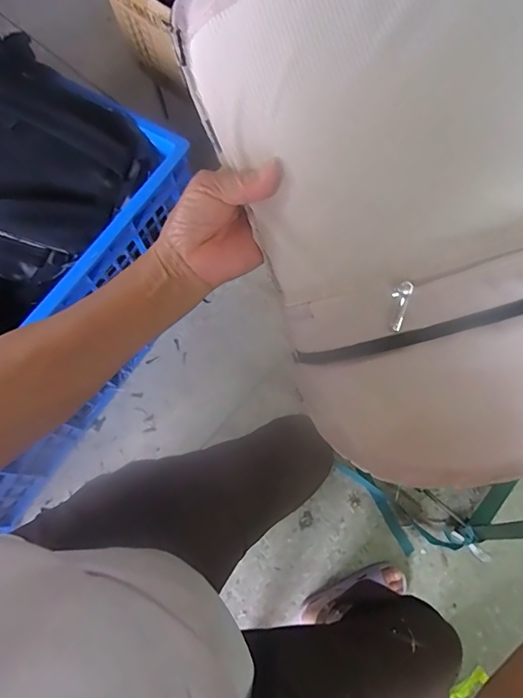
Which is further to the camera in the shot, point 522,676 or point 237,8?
point 237,8

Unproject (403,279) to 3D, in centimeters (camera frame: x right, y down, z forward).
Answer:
(8.7, -4.2, 26.6)

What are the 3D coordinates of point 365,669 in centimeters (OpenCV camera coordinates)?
(11.6, 34.9, 49.2)

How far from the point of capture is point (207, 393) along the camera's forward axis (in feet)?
3.723

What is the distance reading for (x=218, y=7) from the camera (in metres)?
0.281

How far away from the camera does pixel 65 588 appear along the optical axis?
0.923 ft

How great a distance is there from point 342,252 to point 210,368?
910 millimetres

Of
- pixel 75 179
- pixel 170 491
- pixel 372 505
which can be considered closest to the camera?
pixel 170 491

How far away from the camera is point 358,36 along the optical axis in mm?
257

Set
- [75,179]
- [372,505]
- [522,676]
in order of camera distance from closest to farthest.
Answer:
[522,676]
[75,179]
[372,505]

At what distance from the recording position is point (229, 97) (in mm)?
297

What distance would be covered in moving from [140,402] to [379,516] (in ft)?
2.055

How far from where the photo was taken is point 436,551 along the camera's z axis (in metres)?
0.973

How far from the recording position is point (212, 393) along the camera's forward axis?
1132 mm

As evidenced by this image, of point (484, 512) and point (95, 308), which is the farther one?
point (484, 512)

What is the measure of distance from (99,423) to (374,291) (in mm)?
998

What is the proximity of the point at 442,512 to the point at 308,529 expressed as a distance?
0.300m

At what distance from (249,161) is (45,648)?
0.970 feet

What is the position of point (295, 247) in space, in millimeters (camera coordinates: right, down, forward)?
(25, -68, 302)

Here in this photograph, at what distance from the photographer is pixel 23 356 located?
1.042 ft

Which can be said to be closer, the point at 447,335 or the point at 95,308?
the point at 447,335

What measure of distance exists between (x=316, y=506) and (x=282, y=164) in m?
0.873

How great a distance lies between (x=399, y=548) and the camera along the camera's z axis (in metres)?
0.974
